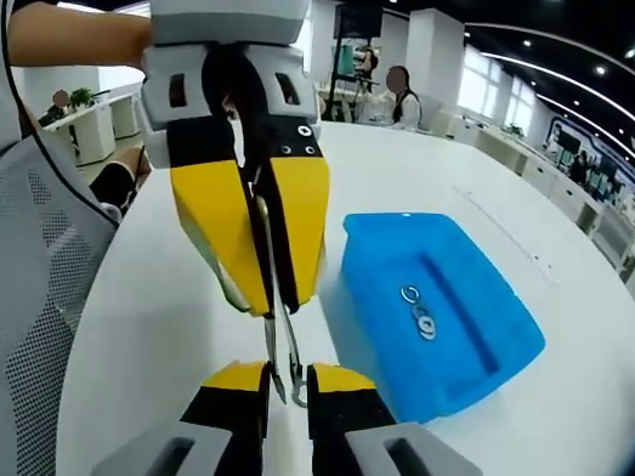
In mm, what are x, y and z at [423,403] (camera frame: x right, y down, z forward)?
(62, 92, 114)

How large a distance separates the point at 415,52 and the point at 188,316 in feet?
15.334

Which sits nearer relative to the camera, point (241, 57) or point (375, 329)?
point (241, 57)

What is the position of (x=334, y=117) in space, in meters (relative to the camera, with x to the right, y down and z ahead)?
(0.178, -1.128, 2.219)

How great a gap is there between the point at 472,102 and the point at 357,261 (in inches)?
219.34

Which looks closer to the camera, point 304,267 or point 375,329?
point 304,267

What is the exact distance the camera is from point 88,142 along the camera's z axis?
6.748 feet

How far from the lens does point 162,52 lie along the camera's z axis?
0.083 m

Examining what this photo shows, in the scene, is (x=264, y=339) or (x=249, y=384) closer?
(x=249, y=384)

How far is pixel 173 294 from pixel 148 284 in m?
0.028

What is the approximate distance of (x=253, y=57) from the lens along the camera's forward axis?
0.103 meters

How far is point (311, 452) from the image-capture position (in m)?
0.110

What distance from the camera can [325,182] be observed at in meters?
0.090

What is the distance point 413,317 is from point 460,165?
2.012 feet

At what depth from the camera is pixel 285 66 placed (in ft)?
0.355

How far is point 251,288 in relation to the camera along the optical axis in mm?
71

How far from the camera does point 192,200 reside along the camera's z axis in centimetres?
6.9

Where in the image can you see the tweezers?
(267, 345)
